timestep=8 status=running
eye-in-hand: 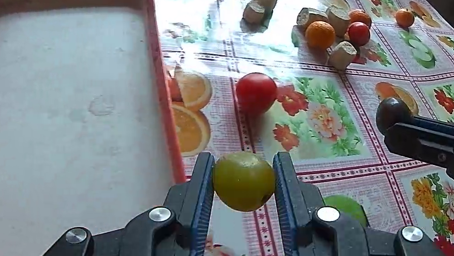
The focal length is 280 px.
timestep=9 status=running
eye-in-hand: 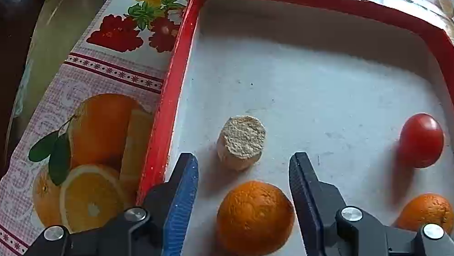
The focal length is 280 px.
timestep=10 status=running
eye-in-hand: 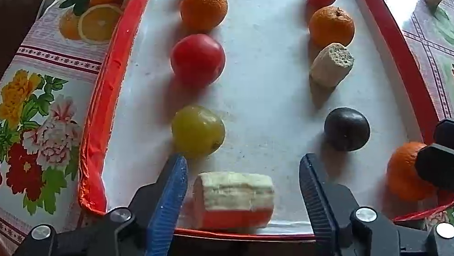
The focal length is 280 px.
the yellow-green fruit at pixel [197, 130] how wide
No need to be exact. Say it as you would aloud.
Twenty-seven millimetres.

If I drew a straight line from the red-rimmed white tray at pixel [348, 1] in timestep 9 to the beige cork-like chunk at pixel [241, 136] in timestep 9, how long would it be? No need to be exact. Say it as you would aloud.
One hundred twenty-six millimetres.

